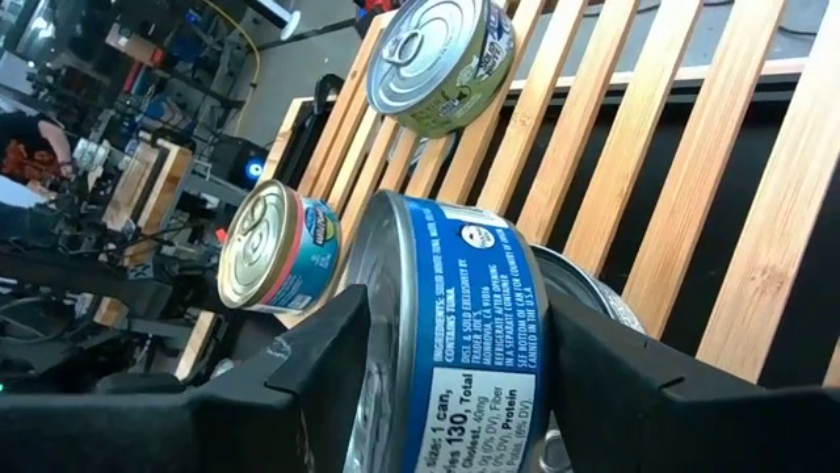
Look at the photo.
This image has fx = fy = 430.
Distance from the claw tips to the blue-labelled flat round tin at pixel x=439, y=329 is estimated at 0.028 metres.
